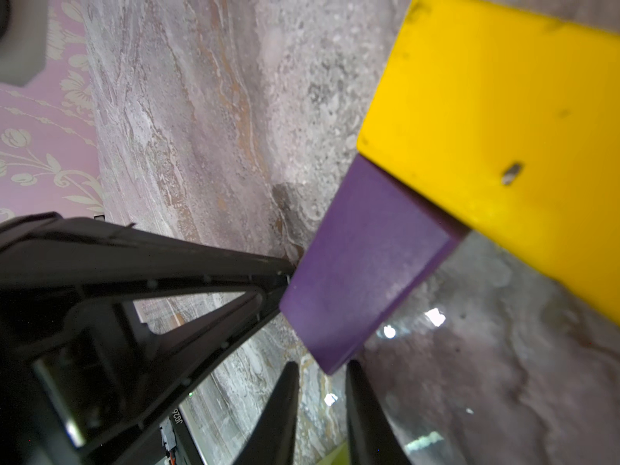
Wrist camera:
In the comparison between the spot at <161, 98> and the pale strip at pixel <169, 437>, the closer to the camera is the spot at <161, 98>.
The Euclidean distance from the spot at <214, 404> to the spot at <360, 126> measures 22.9 centimeters.
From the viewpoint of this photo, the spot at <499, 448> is 6.6 centimeters away.
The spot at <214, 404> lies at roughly 21.4 centimeters from the camera.
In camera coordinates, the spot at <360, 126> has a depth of 7.5 centimeters.
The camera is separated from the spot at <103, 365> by 8.1 centimeters.
